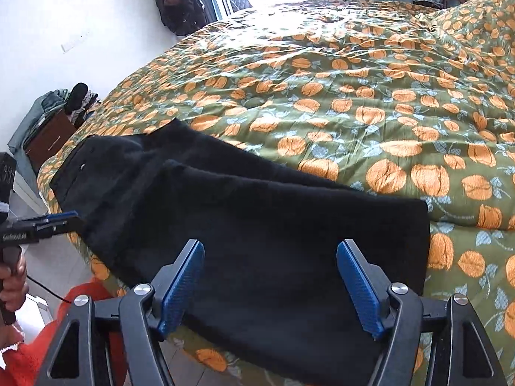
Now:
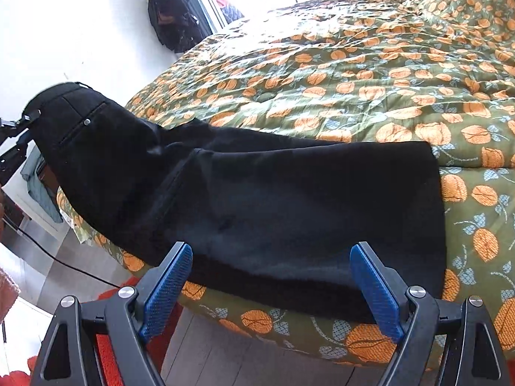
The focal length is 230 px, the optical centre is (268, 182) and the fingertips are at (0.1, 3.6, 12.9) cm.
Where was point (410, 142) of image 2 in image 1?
[402, 196]
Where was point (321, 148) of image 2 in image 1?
[301, 189]
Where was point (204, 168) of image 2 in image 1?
[174, 186]
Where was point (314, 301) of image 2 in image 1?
[272, 348]
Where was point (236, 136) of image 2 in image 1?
[214, 150]
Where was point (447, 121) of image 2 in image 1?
[448, 165]
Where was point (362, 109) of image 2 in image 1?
[356, 135]
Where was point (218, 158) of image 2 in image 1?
[190, 176]
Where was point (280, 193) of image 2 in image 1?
[249, 233]
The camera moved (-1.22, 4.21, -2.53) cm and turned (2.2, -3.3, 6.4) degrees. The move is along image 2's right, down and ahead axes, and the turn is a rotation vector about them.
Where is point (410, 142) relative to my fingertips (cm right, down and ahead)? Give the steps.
Match in image 1: (402, 196)
Lens distortion: too large to triangulate
Depth ≈ 20.0 cm
Right of the camera ≈ 14.5 cm
Down from the camera ≈ -4.2 cm
Offset = (right, down, depth) - fingertips = (14.5, -4.2, 20.0) - (0.1, 3.6, 12.9) = (14.4, -7.8, 7.1) cm
Is that point where the fingertips would close? no
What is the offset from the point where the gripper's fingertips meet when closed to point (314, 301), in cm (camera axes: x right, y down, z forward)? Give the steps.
Match in image 1: (272, 348)
Lens distortion: too large to triangulate
Depth ≈ 14.7 cm
Right of the camera ≈ 3.3 cm
Down from the camera ≈ 8.5 cm
Offset = (right, down, depth) - fingertips = (3.3, 8.5, 14.7) - (0.1, 3.6, 12.9) = (3.2, 4.9, 1.8) cm
Is that point where the fingertips would close? no
